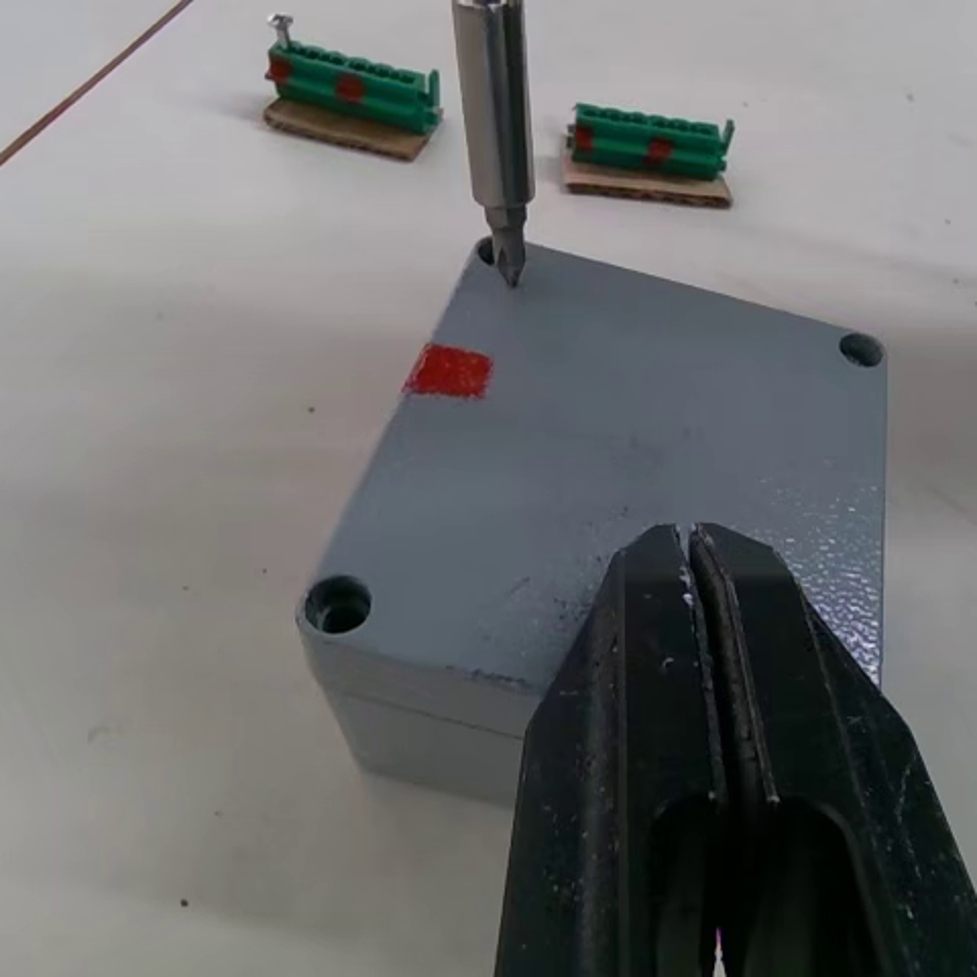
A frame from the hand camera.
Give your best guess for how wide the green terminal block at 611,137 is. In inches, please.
The width across the green terminal block at 611,137 works out to 0.6 inches.

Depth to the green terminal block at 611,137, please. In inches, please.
In this image, the depth of the green terminal block at 611,137 is roughly 9.2 inches.

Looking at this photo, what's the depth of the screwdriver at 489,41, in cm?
The screwdriver at 489,41 sits 10.2 centimetres from the camera.

